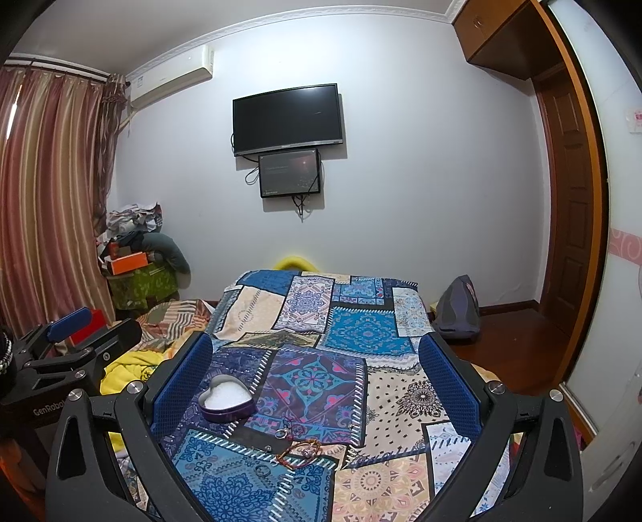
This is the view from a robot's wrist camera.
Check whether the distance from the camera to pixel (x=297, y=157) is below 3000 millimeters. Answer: yes
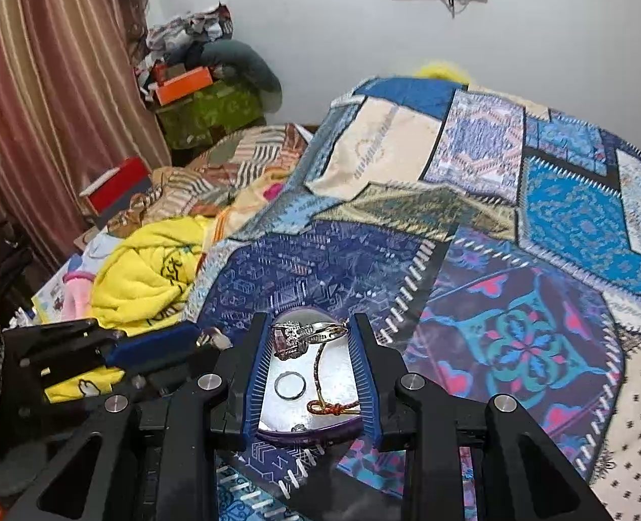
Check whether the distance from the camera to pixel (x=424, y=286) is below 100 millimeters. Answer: no
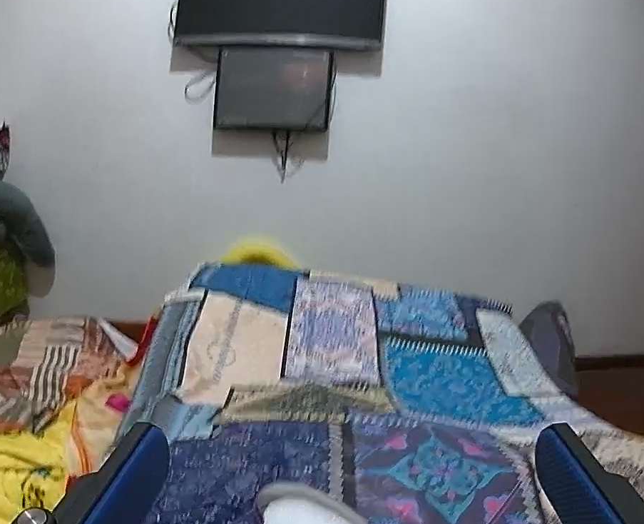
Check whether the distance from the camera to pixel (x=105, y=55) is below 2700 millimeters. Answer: yes
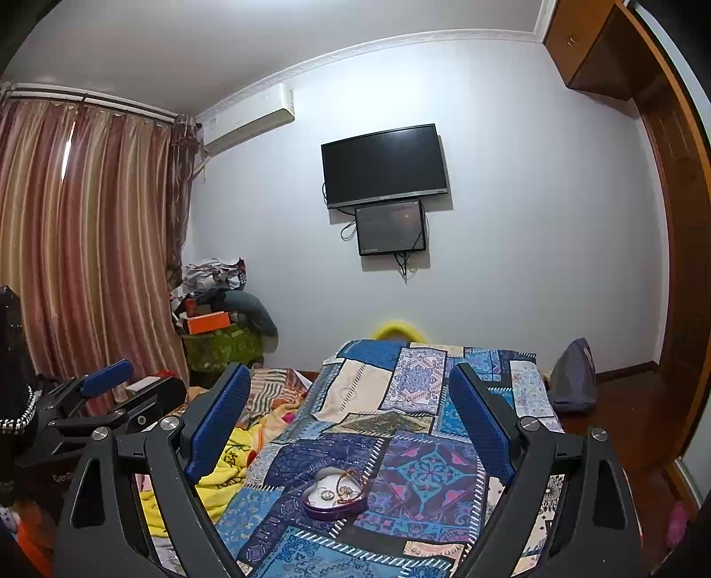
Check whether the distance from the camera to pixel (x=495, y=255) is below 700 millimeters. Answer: no
